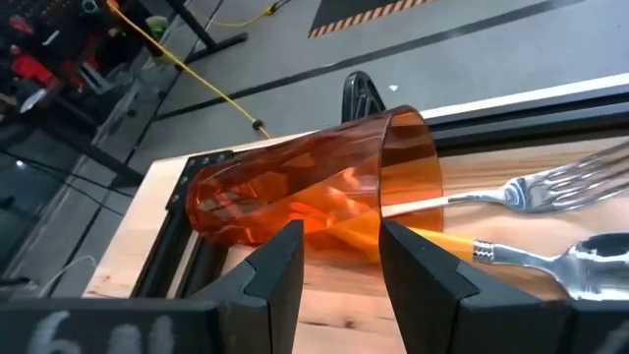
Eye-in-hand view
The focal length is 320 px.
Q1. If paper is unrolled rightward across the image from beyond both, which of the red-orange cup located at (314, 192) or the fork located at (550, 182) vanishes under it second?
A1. the fork

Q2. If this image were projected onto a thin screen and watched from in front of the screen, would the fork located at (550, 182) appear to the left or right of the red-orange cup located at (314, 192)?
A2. right

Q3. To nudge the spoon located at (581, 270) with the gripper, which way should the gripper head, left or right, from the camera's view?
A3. right

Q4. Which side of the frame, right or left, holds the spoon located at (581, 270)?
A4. right

